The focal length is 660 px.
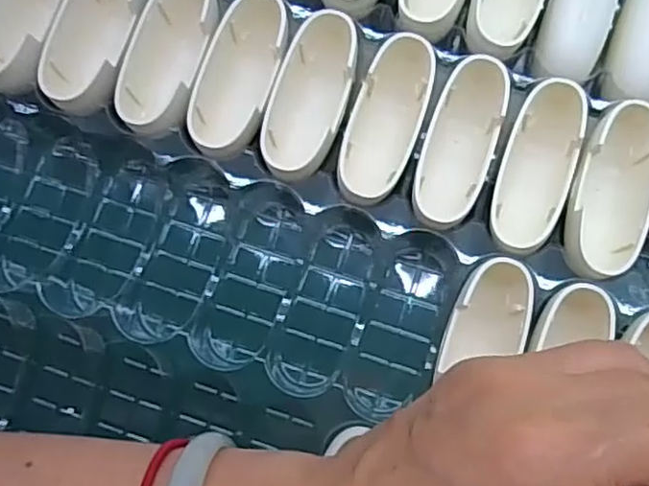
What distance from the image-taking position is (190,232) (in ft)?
0.926

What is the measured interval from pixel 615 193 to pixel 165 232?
0.188 m

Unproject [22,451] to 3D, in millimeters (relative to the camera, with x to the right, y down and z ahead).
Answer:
(-94, 66, 206)

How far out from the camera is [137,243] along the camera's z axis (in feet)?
0.915

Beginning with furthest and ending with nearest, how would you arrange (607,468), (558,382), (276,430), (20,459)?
(276,430)
(20,459)
(558,382)
(607,468)

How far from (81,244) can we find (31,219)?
2.7 centimetres

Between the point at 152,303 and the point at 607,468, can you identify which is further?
the point at 152,303

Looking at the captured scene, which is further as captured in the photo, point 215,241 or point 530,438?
point 215,241

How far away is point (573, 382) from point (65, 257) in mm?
208

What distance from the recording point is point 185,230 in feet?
0.925

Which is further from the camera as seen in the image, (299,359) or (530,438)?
(299,359)

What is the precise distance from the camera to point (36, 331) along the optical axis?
0.277 metres

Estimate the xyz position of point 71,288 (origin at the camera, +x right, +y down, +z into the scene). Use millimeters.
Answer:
(-106, 19, 282)

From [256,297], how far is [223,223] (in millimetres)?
35

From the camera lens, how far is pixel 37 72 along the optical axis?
0.272 metres

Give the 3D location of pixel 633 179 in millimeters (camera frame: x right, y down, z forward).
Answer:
(127, -26, 270)

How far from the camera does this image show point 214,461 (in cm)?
19.7

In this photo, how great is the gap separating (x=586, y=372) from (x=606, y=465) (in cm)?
3.7

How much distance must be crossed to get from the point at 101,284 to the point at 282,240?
0.258 feet

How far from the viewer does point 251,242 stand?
280mm

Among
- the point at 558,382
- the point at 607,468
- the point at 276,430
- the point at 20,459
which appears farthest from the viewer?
the point at 276,430

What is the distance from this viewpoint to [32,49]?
0.898ft

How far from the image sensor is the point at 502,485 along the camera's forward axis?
0.144 m
